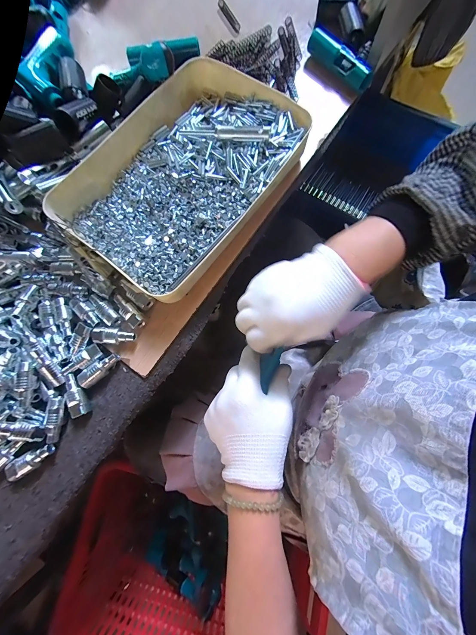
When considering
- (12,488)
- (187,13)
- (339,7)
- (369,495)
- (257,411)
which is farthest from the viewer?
(187,13)

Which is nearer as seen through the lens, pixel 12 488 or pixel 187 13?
pixel 12 488

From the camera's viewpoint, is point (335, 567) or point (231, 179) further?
point (231, 179)

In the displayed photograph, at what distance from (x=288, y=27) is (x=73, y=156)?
0.42 metres

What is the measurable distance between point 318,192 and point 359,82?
24.3 centimetres

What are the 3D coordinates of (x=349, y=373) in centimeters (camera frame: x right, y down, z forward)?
(11.7, 5.9, 25.5)

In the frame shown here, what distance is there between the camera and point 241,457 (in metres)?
0.23

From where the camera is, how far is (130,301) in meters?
0.32

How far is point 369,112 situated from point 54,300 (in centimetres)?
76.9

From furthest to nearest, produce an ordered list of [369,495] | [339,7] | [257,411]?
1. [339,7]
2. [257,411]
3. [369,495]

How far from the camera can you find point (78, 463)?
0.969 feet

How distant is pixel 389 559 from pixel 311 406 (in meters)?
0.15

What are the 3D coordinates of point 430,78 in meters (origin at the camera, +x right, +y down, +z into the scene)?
(0.640, -0.790, 0.810)

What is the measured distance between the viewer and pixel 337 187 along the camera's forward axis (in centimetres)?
62.2

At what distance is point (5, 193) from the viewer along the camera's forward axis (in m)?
0.32

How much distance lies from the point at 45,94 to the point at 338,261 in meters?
0.48

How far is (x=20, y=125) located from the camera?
0.33 meters

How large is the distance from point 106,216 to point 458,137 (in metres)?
0.41

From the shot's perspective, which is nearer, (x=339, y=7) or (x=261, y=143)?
(x=261, y=143)

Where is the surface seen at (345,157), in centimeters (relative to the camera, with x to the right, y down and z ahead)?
(31.4, -46.5, 71.5)

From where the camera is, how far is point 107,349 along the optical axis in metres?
0.32

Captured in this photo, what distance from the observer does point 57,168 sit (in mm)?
357

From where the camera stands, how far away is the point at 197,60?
36.5 cm
